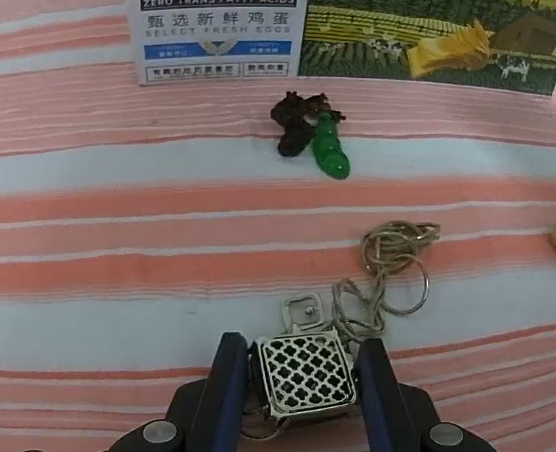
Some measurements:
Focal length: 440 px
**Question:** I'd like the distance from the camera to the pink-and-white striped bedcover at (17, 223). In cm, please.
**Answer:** 16 centimetres.

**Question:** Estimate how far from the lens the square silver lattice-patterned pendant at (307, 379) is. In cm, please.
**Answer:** 11 centimetres.

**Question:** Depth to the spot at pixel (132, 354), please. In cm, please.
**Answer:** 13 centimetres.

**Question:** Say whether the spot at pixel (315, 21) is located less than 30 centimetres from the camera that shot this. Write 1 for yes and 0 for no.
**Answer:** 1

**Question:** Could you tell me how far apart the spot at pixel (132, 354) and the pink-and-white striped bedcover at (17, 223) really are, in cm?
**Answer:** 8 centimetres.

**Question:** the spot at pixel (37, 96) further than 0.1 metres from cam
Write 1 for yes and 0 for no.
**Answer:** 1

